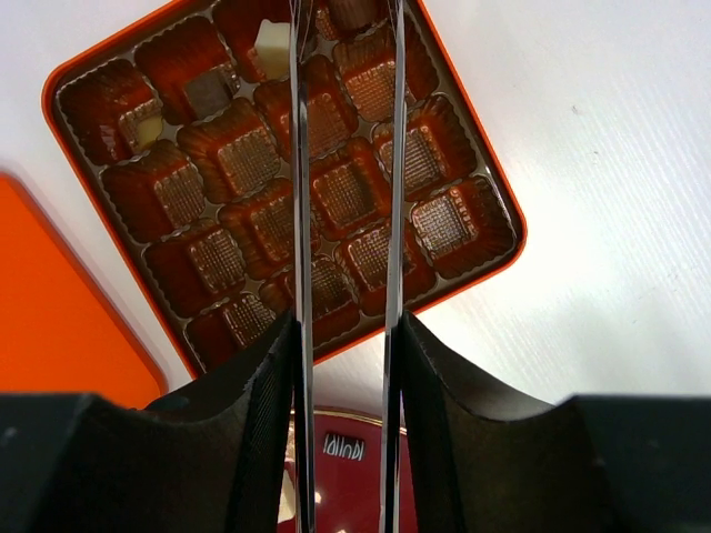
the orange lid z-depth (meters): 0.274
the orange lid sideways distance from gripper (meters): 0.182 to the left
